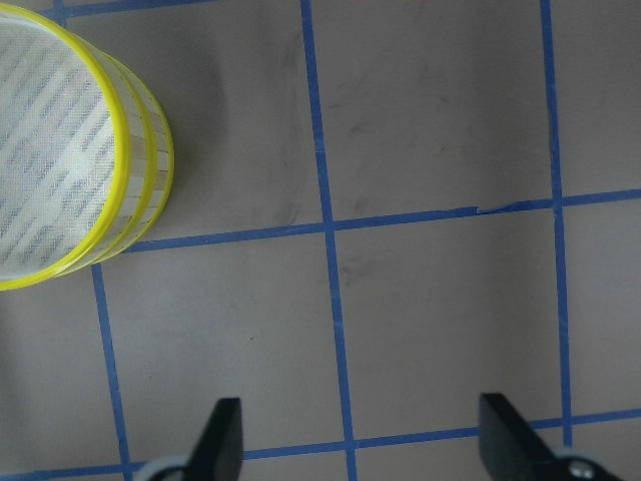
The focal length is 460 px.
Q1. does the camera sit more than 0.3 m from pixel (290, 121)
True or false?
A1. true

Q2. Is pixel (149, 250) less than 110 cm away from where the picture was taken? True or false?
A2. true

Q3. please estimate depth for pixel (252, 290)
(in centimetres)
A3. 47.9 cm

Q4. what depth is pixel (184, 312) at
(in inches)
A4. 18.9 in

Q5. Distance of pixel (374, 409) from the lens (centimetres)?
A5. 49.4 cm

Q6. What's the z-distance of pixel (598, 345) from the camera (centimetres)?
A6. 48.9 cm

